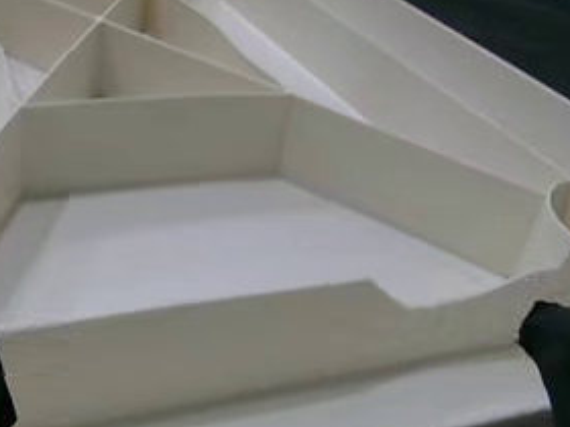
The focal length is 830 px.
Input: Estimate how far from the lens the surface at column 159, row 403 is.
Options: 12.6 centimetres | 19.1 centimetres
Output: 19.1 centimetres
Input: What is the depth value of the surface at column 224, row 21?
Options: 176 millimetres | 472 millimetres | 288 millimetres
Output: 472 millimetres
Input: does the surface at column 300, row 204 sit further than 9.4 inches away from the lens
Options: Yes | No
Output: Yes
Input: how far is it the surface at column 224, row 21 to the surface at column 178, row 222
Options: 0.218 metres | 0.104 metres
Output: 0.218 metres
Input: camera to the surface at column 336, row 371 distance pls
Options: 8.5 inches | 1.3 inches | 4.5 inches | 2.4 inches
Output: 8.5 inches
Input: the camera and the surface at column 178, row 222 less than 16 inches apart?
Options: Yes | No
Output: Yes
